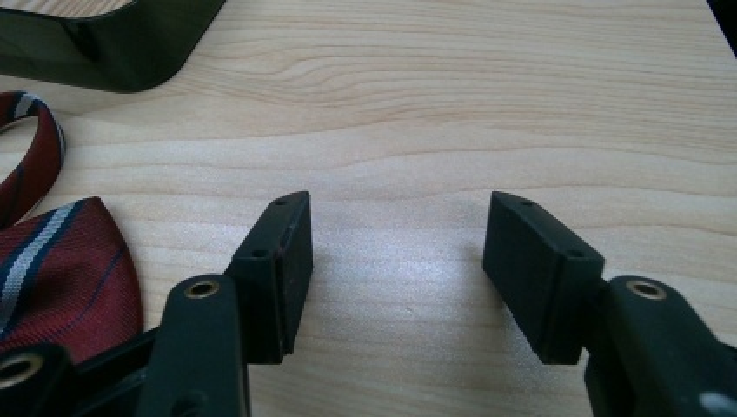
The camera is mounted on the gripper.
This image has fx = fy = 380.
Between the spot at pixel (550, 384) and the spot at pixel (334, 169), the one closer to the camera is the spot at pixel (550, 384).
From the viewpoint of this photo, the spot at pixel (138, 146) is 5.0 inches away.
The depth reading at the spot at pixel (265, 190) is 4.7 inches.
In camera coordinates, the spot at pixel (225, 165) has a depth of 4.9 inches.
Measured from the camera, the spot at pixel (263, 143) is 5.1 inches away.
